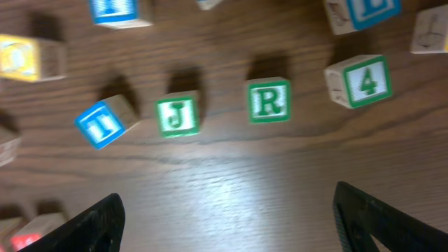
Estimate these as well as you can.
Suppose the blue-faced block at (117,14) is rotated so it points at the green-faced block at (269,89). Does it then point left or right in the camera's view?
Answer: right
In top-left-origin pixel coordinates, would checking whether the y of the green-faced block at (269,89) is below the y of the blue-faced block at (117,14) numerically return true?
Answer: no
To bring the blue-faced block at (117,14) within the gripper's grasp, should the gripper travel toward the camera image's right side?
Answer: no
